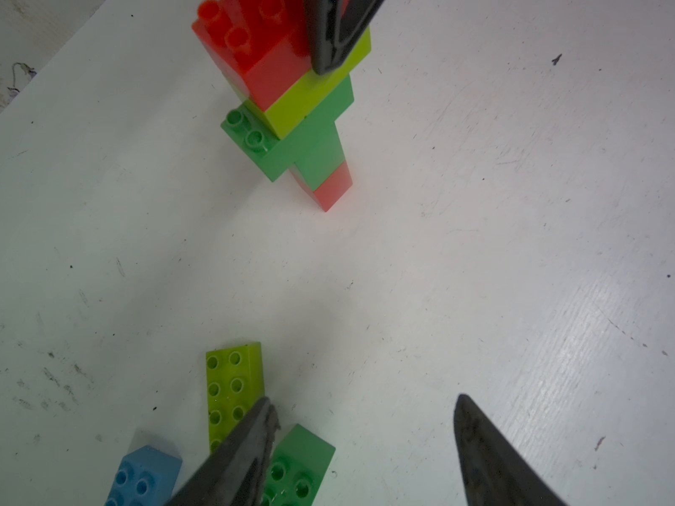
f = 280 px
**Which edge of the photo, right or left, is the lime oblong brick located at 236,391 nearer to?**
left

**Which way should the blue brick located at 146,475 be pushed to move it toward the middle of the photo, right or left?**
right

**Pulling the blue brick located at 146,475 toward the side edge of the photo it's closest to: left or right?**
left

